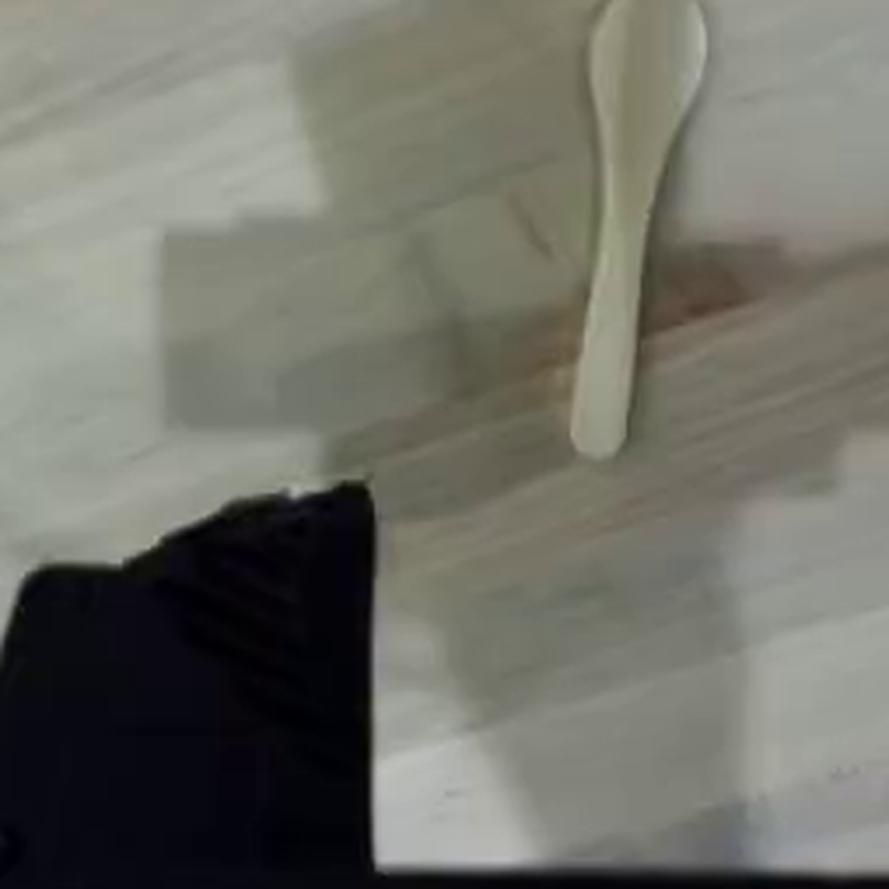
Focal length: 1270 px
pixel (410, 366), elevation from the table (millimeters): 0
